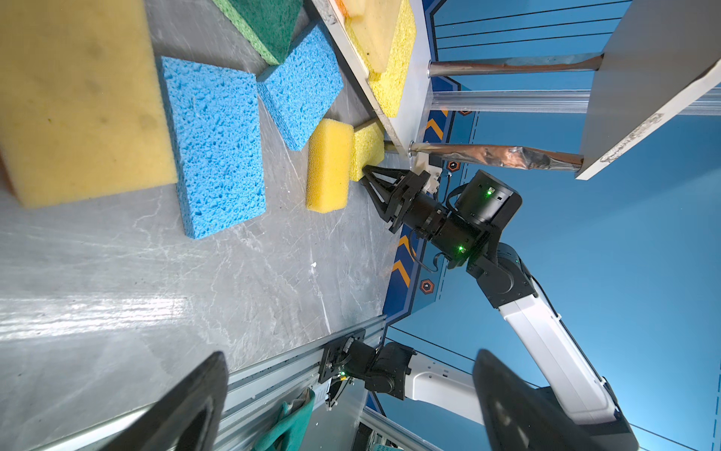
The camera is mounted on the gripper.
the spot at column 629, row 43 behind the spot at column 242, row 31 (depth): 103 mm
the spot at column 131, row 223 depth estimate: 174 mm
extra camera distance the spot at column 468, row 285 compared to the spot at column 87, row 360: 607 mm
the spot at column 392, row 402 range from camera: 806 mm
